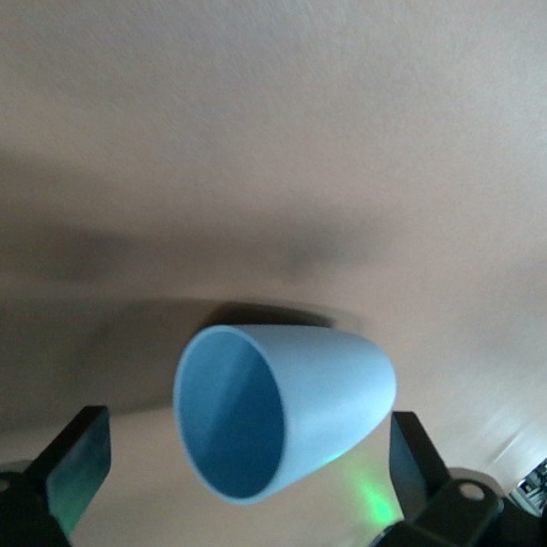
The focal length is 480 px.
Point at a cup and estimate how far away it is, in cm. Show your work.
Location: (299, 411)
Endpoints: (284, 326), (284, 487)
Apparent span = 487 − 326 = 161 px
Actual span ≈ 6.9 cm
Depth = focal length × actual span ÷ apparent span = 480 × 6.9 ÷ 161 = 20.6 cm
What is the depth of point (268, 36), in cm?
16.1
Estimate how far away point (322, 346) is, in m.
0.22
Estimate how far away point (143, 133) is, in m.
0.16
